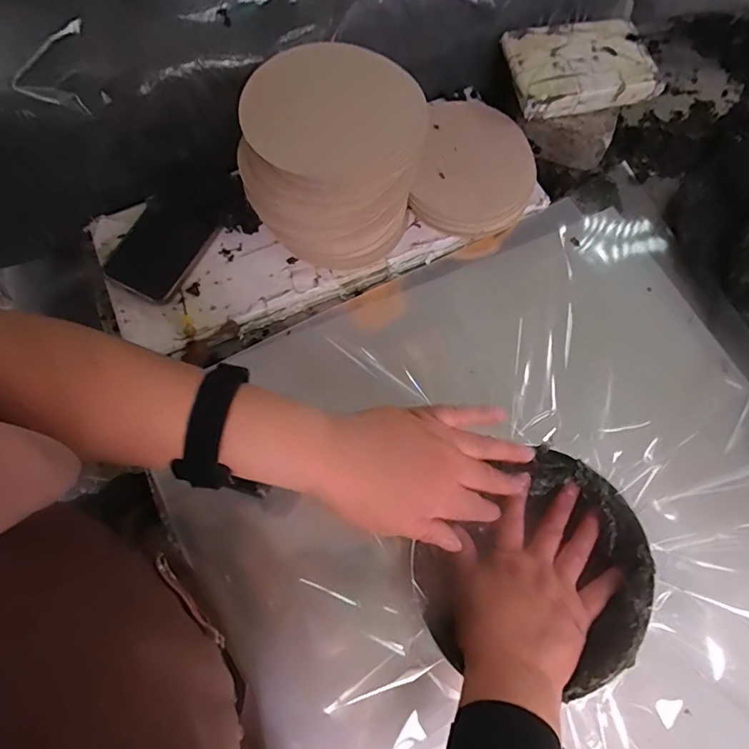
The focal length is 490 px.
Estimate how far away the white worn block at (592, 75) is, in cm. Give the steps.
Opposite edges: (513, 86), (654, 61)
Real span ≈ 15.0 cm
Span in the image = √((654 − 513)² + (86 − 61)²) = 143 px
Depth = focal length × real span ÷ span in the image = 490 × 15.0 ÷ 143 = 51.4 cm
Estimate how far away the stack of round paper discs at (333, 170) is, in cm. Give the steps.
Opposite edges: (332, 42), (332, 270)
Real span ≈ 20.2 cm
Span in the image = 270 − 42 = 228 px
Depth = focal length × real span ÷ span in the image = 490 × 20.2 ÷ 228 = 43.4 cm
